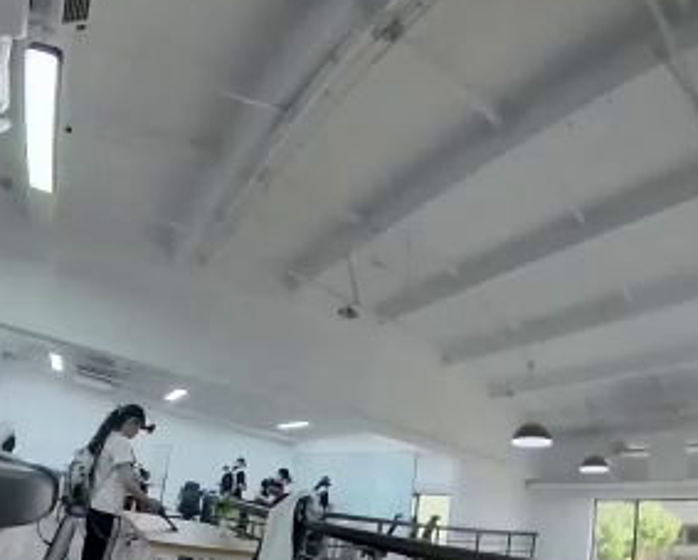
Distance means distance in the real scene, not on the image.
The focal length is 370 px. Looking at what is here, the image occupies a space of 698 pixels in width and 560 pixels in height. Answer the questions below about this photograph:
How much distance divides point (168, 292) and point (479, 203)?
10.254 feet

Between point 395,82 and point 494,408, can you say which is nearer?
point 395,82

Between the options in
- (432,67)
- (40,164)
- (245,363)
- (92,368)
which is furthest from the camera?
(92,368)

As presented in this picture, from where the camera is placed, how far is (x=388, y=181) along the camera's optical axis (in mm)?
3304

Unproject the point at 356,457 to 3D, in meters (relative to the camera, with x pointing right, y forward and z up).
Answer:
(0.215, 5.730, -2.873)

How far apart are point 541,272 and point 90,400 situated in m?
6.56

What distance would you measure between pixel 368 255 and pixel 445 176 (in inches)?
53.93

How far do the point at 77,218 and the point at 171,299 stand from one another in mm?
1372

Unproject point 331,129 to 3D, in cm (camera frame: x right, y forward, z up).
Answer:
(-10.1, 291.7, 113.9)

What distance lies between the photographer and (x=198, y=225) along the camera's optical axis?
3412 millimetres

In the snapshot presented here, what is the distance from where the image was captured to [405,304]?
474.0 cm

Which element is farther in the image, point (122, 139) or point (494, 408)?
point (494, 408)

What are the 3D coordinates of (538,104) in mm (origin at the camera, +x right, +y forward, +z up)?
(1293, 2564, 1219)

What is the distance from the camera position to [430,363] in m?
5.54

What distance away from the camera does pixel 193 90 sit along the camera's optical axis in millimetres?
2487

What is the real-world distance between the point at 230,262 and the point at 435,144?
2498 mm

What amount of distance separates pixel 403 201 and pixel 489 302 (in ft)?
6.53

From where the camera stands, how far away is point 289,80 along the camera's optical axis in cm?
235.2

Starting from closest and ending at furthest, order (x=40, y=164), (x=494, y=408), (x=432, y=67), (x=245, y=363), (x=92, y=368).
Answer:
1. (x=40, y=164)
2. (x=432, y=67)
3. (x=245, y=363)
4. (x=92, y=368)
5. (x=494, y=408)

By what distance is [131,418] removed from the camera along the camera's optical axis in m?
1.97

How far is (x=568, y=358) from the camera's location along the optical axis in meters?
5.06

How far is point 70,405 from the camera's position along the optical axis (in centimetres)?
464.1

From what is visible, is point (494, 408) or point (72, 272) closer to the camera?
point (72, 272)
